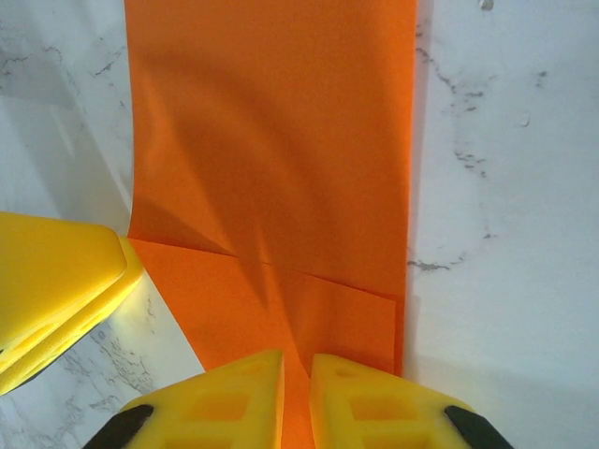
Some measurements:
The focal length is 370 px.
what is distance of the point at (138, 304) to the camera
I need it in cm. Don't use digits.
Fourteen centimetres.

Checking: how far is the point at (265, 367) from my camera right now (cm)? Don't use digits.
Eight centimetres.

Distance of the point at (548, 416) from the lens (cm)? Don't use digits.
Seven centimetres.

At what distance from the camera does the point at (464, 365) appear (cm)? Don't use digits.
Seven centimetres.

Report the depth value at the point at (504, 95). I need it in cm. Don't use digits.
Six centimetres.

